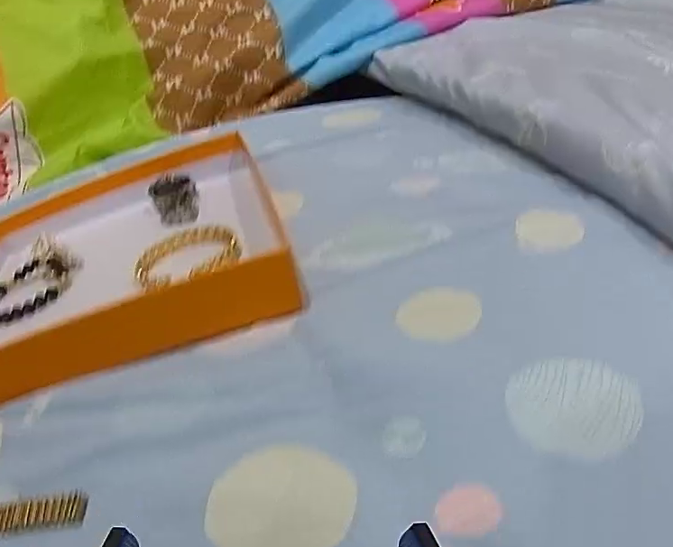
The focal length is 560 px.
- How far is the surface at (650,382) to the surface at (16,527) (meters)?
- About 0.241m, straight-line.
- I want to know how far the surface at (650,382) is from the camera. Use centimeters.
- Somewhere near 17.7cm.
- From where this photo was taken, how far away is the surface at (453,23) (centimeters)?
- Looks like 55.6cm.
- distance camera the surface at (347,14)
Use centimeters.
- Maybe 55.2cm.
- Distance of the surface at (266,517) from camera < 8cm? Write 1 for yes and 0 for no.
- 0
